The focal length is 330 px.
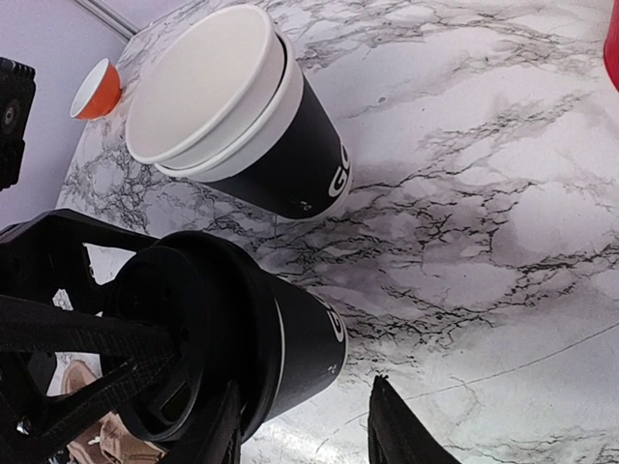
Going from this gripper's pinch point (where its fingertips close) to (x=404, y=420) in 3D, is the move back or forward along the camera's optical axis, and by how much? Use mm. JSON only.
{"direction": "back", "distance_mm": 25}

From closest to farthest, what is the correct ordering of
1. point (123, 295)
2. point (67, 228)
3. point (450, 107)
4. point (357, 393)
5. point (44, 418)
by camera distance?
point (44, 418)
point (123, 295)
point (67, 228)
point (357, 393)
point (450, 107)

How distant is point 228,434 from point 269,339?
0.031 m

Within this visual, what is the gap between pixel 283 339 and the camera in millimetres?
103

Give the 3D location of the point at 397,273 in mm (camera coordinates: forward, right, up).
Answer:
(190, 57, -26)

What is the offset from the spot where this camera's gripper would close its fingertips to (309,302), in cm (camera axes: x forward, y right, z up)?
(4.6, 0.2, 2.1)

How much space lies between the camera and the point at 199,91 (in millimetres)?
124

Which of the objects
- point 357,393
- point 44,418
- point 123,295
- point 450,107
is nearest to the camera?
point 44,418

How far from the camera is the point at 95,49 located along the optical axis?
568 millimetres

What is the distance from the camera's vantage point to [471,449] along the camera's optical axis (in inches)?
5.42

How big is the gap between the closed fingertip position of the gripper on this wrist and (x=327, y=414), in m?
0.111

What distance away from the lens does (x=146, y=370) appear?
9.3 centimetres

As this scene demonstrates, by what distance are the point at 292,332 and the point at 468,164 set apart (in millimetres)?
150

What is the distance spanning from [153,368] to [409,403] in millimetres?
140

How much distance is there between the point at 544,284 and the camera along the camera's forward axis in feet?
0.479

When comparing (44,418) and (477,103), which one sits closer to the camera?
(44,418)

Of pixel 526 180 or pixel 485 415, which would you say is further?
pixel 526 180

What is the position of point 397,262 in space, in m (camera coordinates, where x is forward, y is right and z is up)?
(0.192, 0.057, -0.020)

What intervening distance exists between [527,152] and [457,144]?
46 mm

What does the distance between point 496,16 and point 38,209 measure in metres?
0.761

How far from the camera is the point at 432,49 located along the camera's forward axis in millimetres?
220

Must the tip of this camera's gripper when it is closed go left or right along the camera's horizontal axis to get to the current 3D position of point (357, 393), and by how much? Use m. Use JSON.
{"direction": "right", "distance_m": 0.032}

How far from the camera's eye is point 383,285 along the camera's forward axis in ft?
0.631

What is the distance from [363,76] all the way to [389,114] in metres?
0.047

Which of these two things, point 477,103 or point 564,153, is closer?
point 564,153

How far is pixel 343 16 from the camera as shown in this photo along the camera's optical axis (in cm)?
27.7

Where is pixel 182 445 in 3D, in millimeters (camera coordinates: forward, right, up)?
(60, -26, -48)
